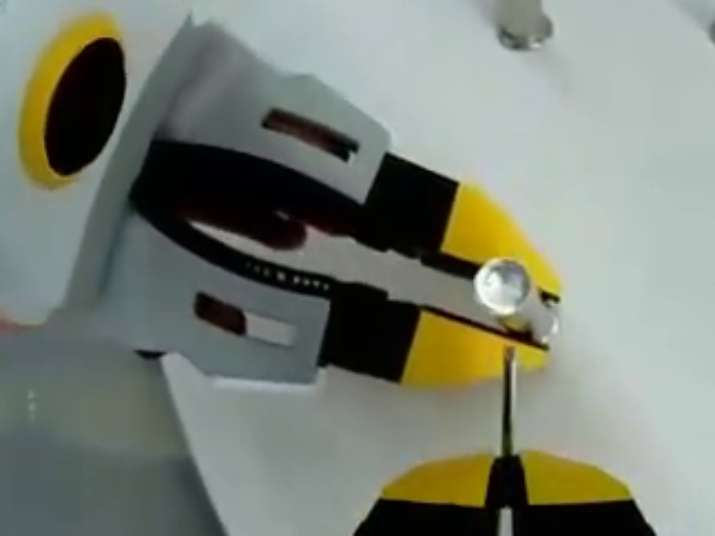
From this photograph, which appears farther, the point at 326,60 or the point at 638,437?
the point at 326,60

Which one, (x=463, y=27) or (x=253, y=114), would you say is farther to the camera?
(x=463, y=27)

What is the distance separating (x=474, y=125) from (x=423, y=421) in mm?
122

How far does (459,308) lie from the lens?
6.61 inches

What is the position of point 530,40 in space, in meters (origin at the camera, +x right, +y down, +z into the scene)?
(0.074, -0.105, 0.186)

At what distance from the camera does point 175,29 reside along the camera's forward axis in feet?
0.29

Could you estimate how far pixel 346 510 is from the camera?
16.6 centimetres

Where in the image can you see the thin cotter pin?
[508, 413]

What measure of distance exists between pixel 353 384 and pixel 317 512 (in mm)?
56

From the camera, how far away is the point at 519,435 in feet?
0.48

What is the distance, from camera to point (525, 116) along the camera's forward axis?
0.18 metres

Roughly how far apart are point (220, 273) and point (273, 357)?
2.4 cm

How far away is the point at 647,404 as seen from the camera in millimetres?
128

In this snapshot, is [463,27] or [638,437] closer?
[638,437]

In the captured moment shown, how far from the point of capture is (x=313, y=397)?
186 mm

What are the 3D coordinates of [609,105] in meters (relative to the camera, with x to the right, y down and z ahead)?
(0.100, -0.068, 0.163)

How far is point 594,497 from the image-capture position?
0.242 feet

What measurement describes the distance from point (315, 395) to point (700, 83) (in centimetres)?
20.8
